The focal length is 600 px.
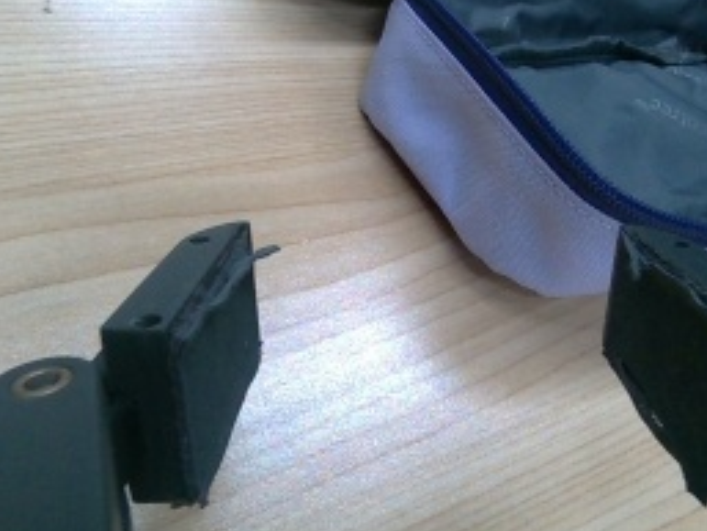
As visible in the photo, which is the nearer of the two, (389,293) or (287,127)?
(389,293)

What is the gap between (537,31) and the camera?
0.768 feet

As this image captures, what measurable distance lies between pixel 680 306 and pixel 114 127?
0.465ft

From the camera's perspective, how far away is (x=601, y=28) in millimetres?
252

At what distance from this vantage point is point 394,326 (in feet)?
0.492

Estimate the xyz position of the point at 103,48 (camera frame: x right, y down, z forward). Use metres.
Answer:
(-0.071, -0.062, 0.176)

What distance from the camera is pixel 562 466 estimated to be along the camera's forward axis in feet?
0.460

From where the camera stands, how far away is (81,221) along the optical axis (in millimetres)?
143

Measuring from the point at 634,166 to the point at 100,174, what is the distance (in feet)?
0.558

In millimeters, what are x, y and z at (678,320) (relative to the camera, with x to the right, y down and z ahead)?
(42, 7, 74)

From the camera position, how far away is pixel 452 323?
0.155 m

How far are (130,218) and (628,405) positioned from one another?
137mm

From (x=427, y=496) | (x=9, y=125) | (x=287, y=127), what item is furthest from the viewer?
(x=287, y=127)

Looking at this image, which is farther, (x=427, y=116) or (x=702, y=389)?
(x=427, y=116)

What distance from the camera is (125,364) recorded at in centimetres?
7.3

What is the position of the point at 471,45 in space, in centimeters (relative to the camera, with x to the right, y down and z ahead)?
(3.1, -5.7, 15.4)

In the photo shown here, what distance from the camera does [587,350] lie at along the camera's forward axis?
0.163 meters

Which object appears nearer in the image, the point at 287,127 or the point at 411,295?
the point at 411,295

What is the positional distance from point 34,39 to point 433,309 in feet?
0.431

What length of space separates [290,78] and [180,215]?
66mm

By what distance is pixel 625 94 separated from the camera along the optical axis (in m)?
0.232

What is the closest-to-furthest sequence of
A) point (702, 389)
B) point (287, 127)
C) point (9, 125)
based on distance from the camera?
point (702, 389)
point (9, 125)
point (287, 127)

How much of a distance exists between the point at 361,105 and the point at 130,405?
0.138 meters
